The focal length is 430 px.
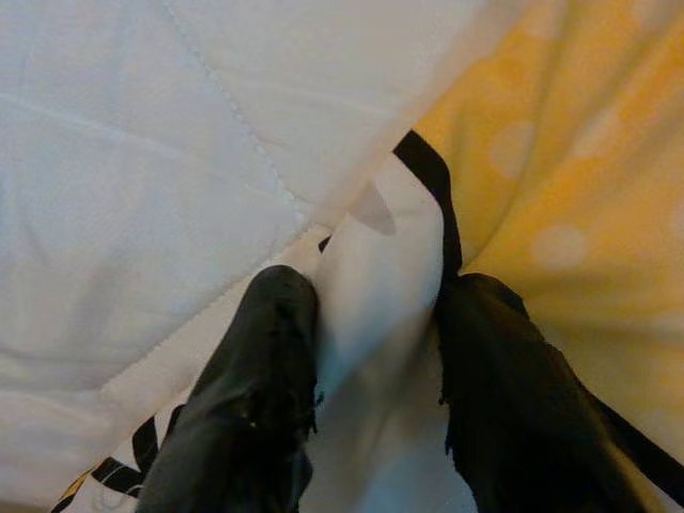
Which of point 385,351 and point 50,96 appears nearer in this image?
point 385,351

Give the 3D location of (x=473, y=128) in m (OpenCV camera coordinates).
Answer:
(0.027, -0.026, 0.088)

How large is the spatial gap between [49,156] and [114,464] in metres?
0.08

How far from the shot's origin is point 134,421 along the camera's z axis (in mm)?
120

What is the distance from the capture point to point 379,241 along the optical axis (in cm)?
8.6

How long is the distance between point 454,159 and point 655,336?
0.171 feet

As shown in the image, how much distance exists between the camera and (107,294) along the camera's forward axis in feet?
0.37

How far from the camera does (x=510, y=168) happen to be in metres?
0.09

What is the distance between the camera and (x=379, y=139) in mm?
102

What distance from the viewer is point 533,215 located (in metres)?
0.09

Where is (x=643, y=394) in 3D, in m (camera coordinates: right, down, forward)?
(0.060, 0.028, 0.086)

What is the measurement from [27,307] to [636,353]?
0.474 feet

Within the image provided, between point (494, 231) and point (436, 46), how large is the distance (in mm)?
43

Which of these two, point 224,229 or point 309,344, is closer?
point 309,344

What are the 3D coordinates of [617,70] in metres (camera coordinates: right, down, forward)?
(0.053, -0.035, 0.082)

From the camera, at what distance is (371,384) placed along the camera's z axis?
88mm

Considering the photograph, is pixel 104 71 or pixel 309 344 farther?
pixel 104 71

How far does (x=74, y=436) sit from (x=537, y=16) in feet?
0.51

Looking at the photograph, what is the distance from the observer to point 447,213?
3.40 inches

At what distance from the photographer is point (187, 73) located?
108mm

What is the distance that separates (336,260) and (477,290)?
0.03 metres
